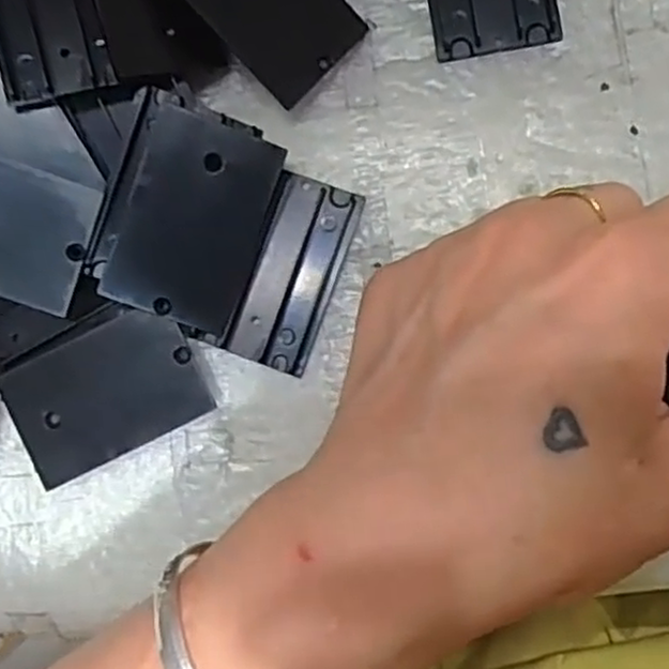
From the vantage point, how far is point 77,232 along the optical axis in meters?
0.212

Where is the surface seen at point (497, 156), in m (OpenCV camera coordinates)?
(0.047, -0.051, 0.223)

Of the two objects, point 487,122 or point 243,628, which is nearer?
point 243,628

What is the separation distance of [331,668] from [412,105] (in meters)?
0.155

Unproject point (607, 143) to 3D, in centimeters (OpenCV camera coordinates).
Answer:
(7.8, -5.4, 22.0)

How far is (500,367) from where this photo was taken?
14.8 centimetres

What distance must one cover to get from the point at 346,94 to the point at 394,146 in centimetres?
2.1

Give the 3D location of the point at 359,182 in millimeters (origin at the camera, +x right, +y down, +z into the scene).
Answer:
(7, -44, 225)

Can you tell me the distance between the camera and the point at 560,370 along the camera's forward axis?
0.476 feet

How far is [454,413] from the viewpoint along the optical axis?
14.8cm

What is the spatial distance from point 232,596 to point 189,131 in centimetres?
12.4

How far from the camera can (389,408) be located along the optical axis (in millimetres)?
156

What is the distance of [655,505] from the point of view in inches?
5.79

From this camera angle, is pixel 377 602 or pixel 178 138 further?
pixel 178 138

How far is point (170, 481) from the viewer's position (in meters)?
0.226

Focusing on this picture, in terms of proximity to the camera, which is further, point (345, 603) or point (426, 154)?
point (426, 154)

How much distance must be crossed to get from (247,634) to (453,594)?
4.0 cm

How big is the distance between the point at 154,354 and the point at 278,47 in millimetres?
93

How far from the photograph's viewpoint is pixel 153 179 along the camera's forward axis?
0.213 meters

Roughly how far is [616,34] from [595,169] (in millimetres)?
40

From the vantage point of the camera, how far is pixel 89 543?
0.227 metres
